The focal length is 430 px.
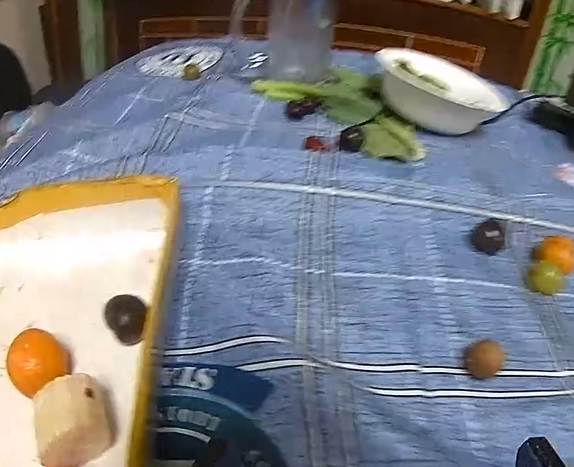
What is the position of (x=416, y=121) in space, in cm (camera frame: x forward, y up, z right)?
(42.8, 12.2, 12.9)

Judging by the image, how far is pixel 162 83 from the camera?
522 millimetres

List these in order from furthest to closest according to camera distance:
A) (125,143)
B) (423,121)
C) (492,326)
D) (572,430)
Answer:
(423,121) > (125,143) > (492,326) > (572,430)

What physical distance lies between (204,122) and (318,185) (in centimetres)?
16.5

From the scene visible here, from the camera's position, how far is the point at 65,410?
5.99 inches

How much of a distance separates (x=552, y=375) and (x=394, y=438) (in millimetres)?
108

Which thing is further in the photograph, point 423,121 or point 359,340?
point 423,121

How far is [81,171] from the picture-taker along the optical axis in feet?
1.127

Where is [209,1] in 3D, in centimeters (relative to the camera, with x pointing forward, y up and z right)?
(106.7, 65.2, -24.4)

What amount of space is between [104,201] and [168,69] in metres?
0.363

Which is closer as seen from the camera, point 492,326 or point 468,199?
point 492,326

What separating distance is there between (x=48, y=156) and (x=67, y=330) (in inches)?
8.67

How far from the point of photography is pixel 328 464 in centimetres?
16.7

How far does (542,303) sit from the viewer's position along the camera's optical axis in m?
0.250

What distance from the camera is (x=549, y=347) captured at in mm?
218

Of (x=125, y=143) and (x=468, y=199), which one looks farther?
(x=125, y=143)

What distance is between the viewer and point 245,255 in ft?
0.896

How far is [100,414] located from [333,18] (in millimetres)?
466

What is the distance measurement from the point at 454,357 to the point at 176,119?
352mm

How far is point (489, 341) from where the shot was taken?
0.201 m

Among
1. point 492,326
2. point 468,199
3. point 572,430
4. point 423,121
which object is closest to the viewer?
point 572,430

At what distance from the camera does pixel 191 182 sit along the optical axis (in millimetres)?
329

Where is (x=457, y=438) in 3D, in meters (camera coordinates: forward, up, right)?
(0.175, -0.097, 0.080)
